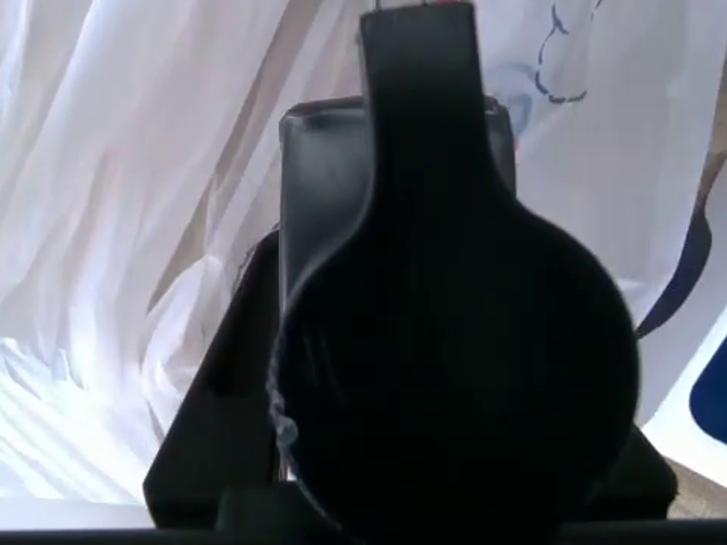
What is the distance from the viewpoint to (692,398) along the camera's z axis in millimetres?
137

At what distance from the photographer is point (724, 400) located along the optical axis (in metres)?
0.136

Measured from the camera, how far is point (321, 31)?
0.719 ft

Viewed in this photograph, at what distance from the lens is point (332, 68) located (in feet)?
0.717

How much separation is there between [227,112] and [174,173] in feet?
0.115

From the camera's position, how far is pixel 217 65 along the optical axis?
0.657ft

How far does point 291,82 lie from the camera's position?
0.221 m

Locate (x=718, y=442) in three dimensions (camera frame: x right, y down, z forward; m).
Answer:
(0.092, 0.044, 0.136)

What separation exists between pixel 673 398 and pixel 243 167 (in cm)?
17.9

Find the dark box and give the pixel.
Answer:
[324,185]

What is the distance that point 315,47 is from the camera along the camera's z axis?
21.9 cm

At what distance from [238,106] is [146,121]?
0.040 meters

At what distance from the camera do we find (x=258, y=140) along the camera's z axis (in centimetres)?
22.0

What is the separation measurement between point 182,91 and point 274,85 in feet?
0.140

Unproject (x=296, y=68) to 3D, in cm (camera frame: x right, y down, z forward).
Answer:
(-3.0, -9.2, 22.0)
